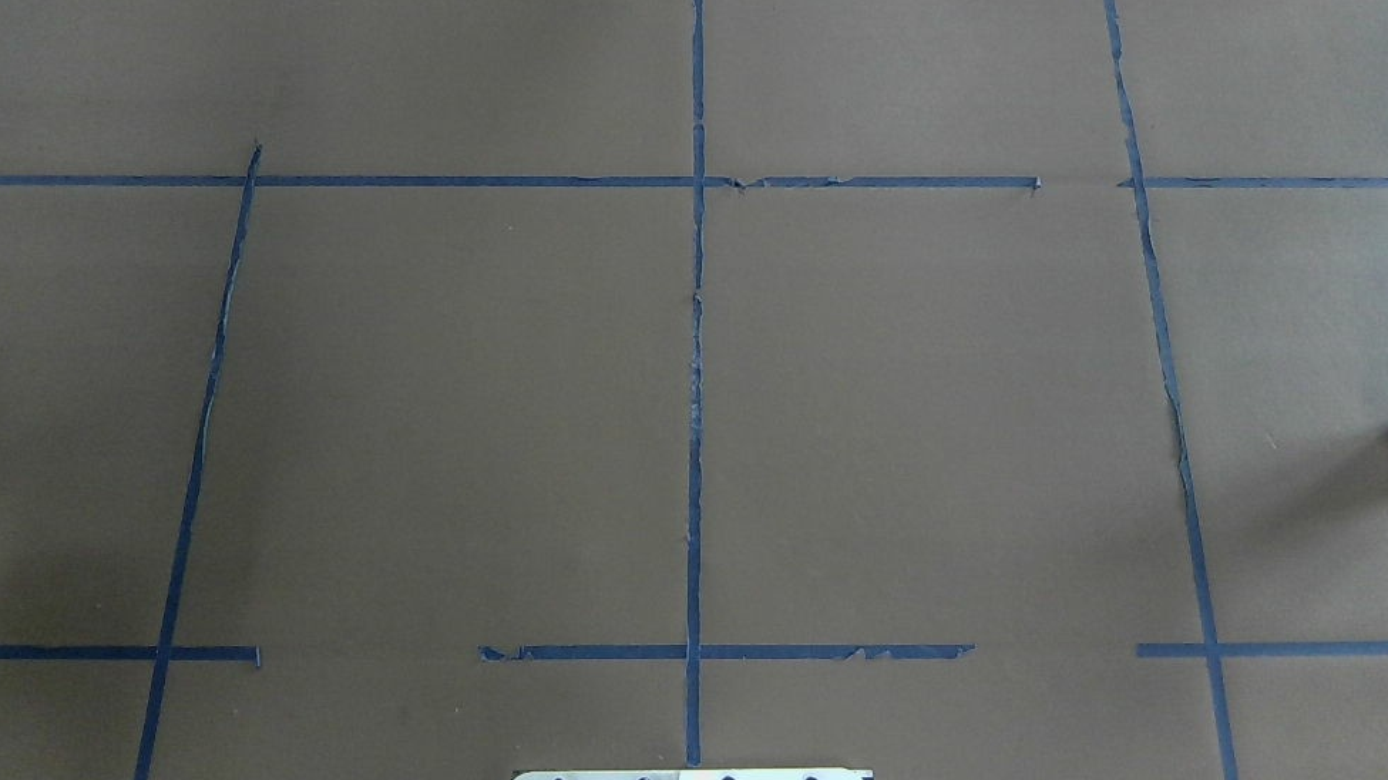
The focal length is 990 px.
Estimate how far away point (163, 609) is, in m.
0.762
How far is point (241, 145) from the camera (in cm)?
90.1
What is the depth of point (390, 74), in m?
0.934
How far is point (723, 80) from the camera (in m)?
0.937
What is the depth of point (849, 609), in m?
0.766
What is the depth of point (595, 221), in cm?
88.6
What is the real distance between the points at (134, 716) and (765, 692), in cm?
46.9
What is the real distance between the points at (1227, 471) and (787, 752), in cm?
42.1
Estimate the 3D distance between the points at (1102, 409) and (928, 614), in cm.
22.7
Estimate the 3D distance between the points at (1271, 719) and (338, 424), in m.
0.765
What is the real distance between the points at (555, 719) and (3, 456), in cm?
49.8
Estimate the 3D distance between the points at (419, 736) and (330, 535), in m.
0.170
